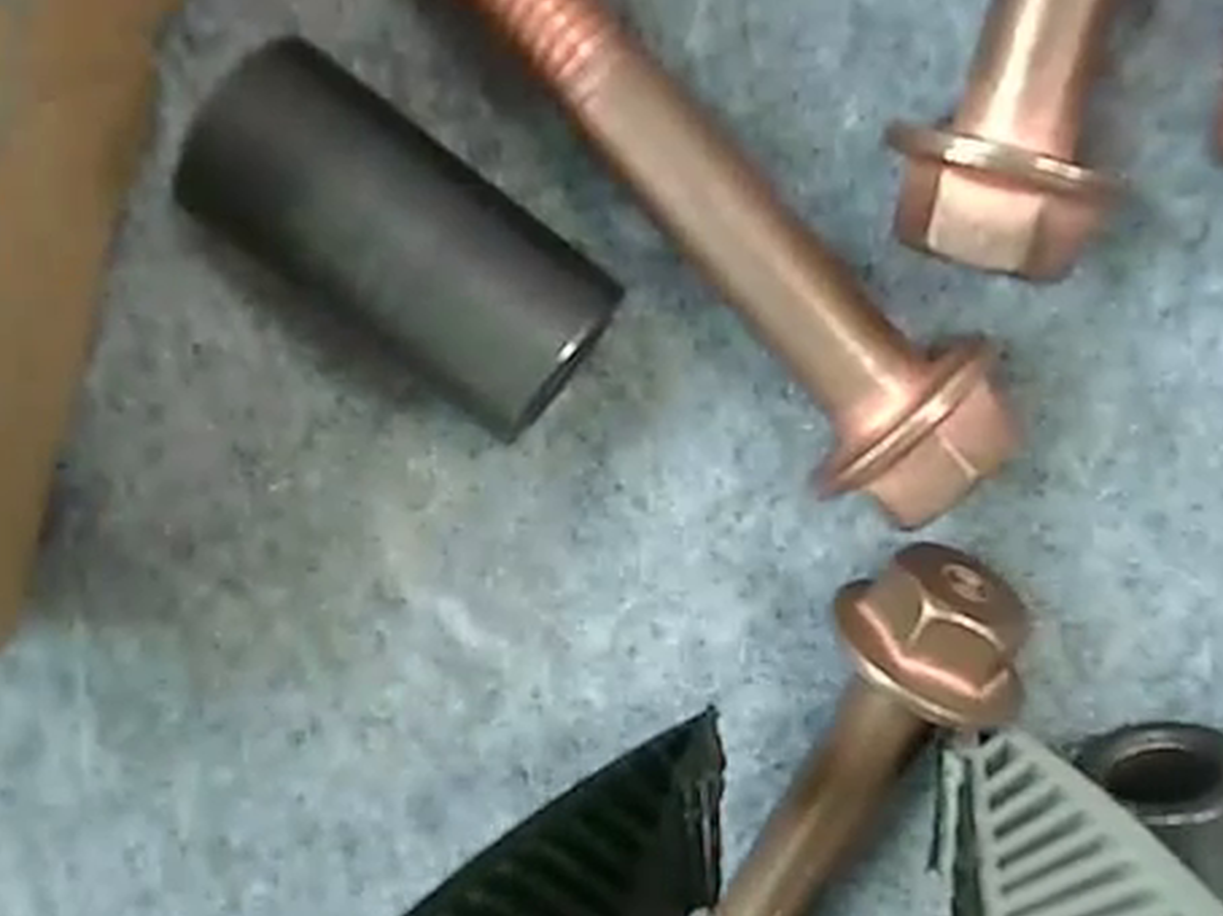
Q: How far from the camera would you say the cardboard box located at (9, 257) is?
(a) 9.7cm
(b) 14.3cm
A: a
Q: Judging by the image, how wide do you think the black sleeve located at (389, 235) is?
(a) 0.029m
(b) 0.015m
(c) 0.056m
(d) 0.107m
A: b
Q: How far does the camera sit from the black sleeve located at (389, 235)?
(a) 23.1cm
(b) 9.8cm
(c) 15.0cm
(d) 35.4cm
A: b
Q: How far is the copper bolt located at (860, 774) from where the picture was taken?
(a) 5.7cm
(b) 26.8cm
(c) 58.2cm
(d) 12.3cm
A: d
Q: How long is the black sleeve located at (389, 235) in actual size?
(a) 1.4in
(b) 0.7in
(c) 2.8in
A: a
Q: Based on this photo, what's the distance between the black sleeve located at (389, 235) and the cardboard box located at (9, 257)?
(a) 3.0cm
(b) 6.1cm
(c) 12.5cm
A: a
